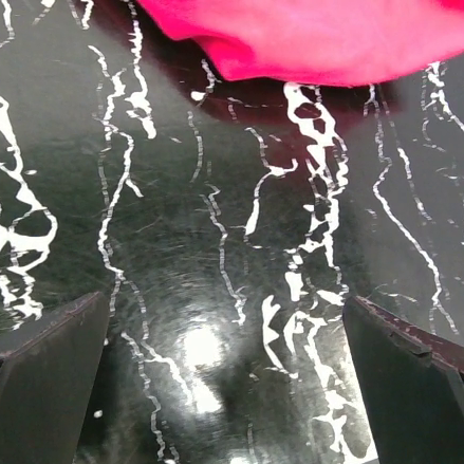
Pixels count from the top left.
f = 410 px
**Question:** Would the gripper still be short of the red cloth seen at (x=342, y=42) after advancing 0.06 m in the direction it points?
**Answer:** yes

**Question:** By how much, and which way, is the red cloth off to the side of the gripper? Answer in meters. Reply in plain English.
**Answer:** I'd say 0.058 m right.

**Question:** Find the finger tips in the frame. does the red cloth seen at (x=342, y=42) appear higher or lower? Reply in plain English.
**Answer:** The red cloth seen at (x=342, y=42) is higher in the frame.

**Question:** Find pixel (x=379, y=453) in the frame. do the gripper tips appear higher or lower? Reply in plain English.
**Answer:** In the frame, the gripper tips appear higher than pixel (x=379, y=453).

